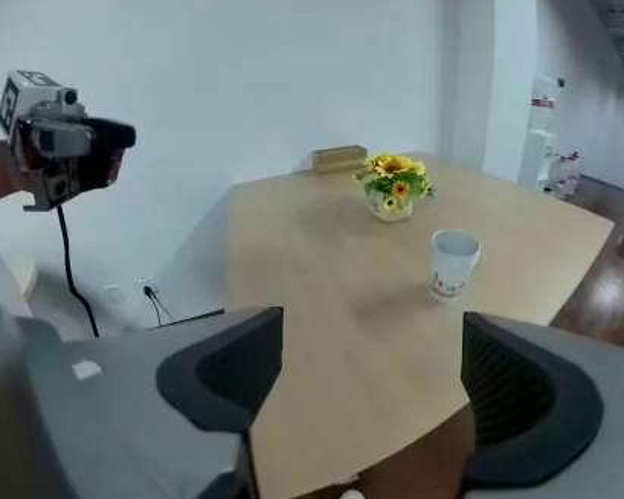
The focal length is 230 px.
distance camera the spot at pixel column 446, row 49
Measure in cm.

81.6 centimeters

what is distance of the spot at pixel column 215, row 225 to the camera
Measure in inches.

41.8 inches

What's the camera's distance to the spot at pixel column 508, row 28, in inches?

22.2 inches

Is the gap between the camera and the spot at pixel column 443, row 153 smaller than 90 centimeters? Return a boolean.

false

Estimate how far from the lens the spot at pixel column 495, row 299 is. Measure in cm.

31.4 centimeters

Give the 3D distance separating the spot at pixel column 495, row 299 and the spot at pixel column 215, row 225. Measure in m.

1.074 meters

